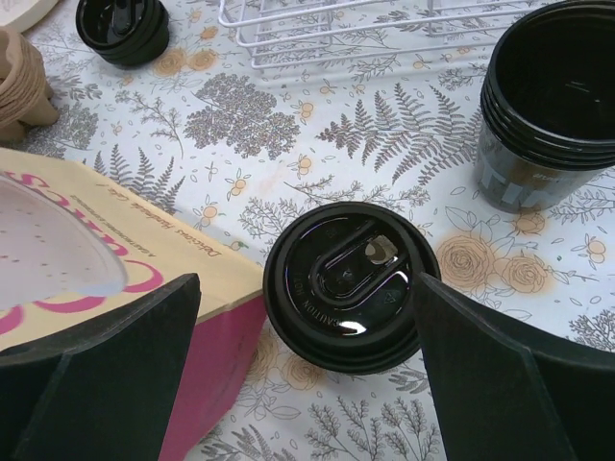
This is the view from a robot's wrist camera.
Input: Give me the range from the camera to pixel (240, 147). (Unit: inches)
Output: 13.9 inches.
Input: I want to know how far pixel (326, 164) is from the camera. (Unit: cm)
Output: 32.8 centimeters.
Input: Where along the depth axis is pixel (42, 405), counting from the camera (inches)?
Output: 2.5 inches.
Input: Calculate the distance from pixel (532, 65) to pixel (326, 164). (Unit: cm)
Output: 16.3 centimeters.
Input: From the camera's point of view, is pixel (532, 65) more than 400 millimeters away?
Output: No.
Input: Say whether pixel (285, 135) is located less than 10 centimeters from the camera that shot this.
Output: No.
